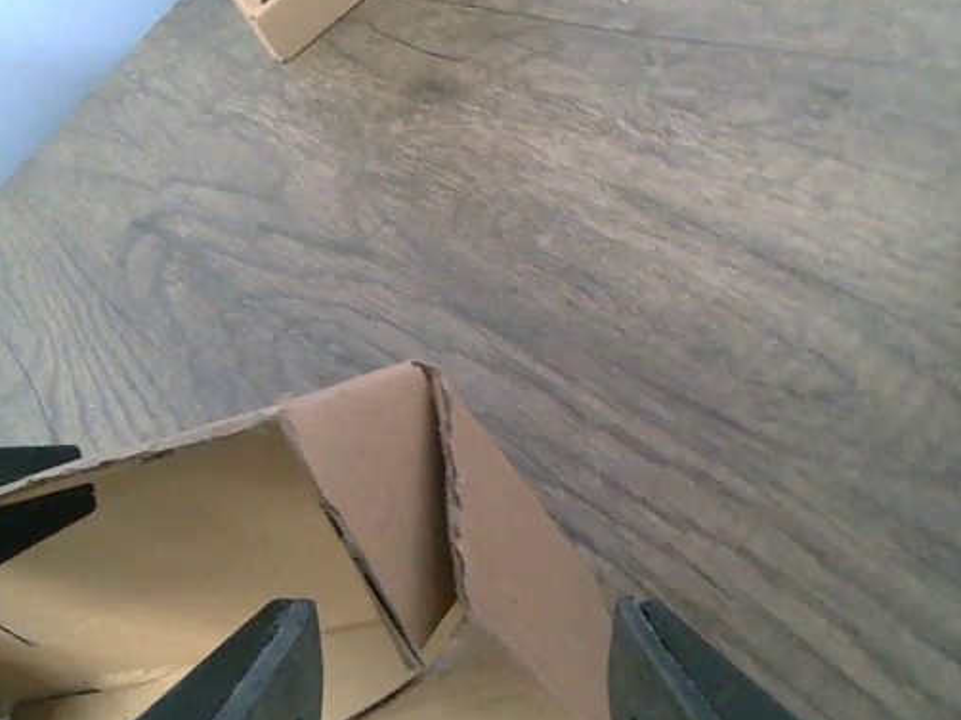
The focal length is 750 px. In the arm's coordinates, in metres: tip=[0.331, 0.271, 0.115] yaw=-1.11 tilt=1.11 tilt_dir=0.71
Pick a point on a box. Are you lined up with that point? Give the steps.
Box: at (362, 497)
Where the gripper would land if lowered straight down: (535, 684)
Offset right in the picture ≈ -0.014 m
Offset up in the picture ≈ 0.021 m
Picture right, in the arm's axes = (cos(yaw), sin(yaw)) = (cos(-1.11), sin(-1.11)) = (0.445, -0.896)
Picture up, in the arm's axes = (-sin(yaw), cos(yaw)) = (0.896, 0.445)
Move = offset right × picture right + offset up × picture up = -0.014 × (0.445, -0.896) + 0.021 × (0.896, 0.445) = (0.013, 0.022) m
Target = tip + move = (0.331, 0.271) + (0.013, 0.022) = (0.344, 0.293) m
Length of the move = √(0.013² + 0.022²) = 0.026 m
Lined up (within 0.02 m)? 0.026 ≥ 0.02, so no
